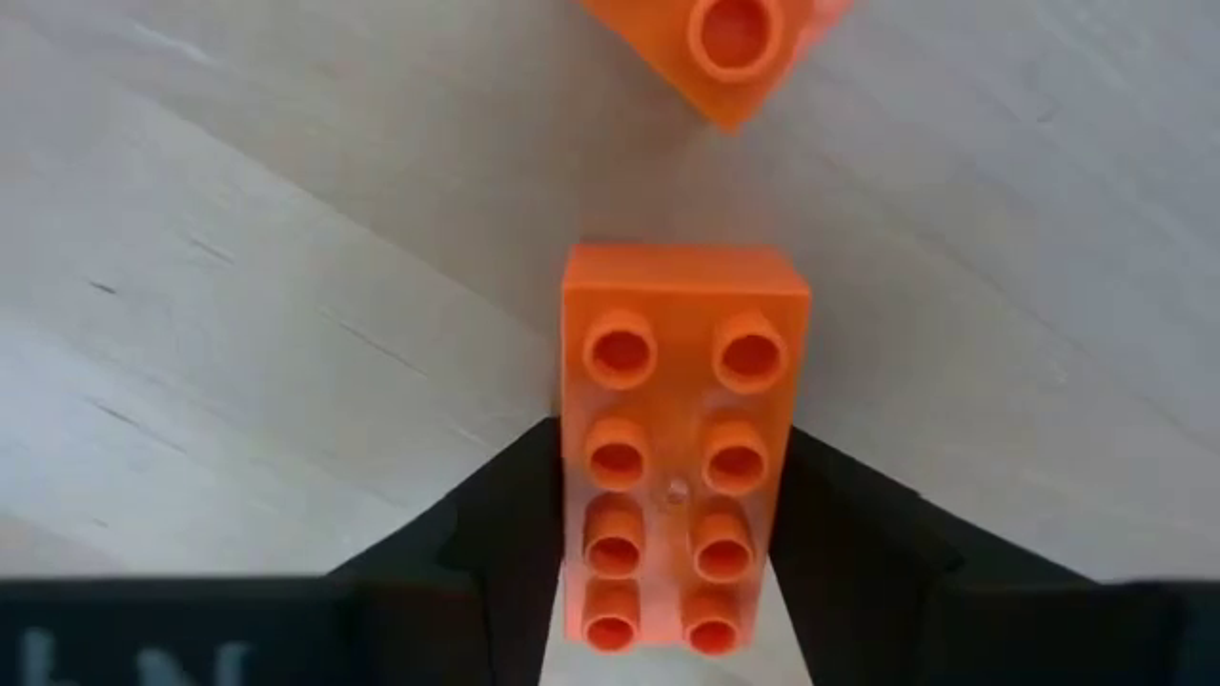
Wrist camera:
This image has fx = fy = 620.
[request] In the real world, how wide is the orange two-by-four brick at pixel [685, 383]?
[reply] 31 mm
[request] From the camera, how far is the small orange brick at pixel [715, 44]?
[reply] 66 mm
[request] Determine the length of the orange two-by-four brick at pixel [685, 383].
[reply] 64 mm
